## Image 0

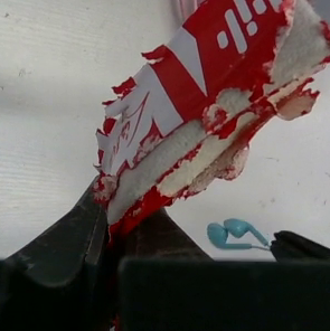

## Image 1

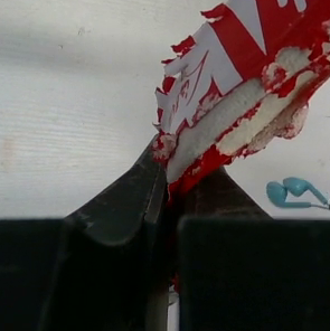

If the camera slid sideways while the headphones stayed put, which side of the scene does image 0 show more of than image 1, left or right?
right
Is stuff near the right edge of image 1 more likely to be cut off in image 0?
no
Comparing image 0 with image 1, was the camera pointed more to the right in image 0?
yes
